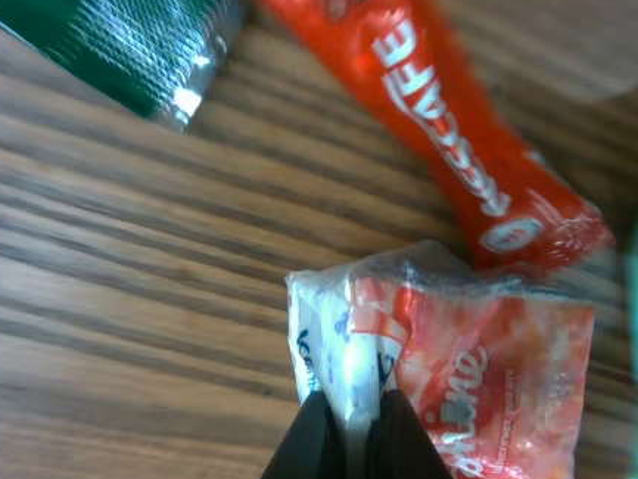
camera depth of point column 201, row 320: 13 centimeters
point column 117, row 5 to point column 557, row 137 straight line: 10 centimeters
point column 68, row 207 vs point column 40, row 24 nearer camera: point column 40, row 24
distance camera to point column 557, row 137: 12 centimeters
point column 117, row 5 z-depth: 9 centimeters
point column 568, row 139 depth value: 12 centimeters
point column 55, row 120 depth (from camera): 11 centimeters
